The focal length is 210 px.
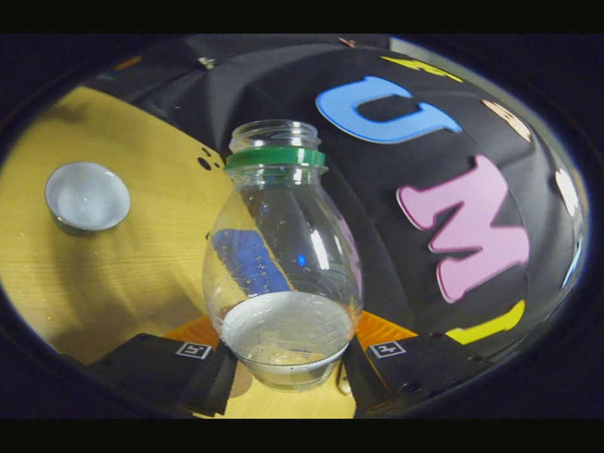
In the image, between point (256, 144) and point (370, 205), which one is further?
point (370, 205)

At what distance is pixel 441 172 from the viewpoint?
0.35 metres

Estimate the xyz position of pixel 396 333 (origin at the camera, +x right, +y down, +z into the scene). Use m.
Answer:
(0.049, 0.060, 0.080)

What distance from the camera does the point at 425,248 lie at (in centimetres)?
37.7

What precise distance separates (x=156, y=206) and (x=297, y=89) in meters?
0.41

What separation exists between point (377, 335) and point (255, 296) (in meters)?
0.07

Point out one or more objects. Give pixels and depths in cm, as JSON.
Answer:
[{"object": "desk", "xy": [136, 264], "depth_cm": 12.8}]

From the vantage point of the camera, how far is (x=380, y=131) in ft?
1.20

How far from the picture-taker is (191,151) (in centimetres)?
32.8

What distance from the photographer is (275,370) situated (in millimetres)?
70

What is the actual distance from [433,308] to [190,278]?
20.17 inches

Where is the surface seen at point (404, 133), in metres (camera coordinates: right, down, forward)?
(0.228, -0.232, 0.355)

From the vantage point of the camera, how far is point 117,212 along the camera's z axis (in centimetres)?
12.6

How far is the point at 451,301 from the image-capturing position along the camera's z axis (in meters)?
0.36

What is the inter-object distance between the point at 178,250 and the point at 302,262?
0.606 ft

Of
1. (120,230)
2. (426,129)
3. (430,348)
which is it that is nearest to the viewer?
(430,348)

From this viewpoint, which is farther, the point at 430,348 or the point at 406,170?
the point at 406,170

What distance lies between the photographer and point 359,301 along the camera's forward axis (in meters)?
0.08
